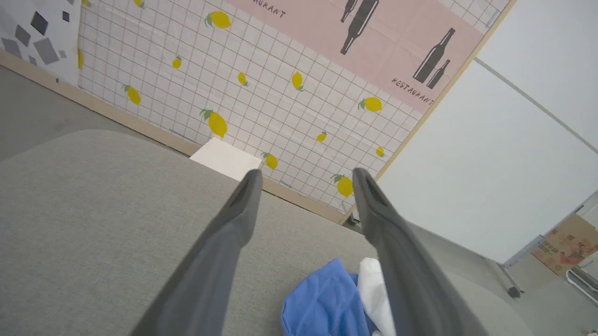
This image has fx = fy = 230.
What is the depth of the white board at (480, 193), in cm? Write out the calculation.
True size ≈ 79.8 cm
Opposite edges: (445, 238), (544, 113)
Apparent size = √((544 - 445)² + (238 - 113)²) = 159 px
Depth = focal length × true size / apparent size = 230 × 79.8 / 159 = 115.4 cm
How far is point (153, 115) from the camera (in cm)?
92.4
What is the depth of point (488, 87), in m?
0.937
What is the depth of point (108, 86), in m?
0.877
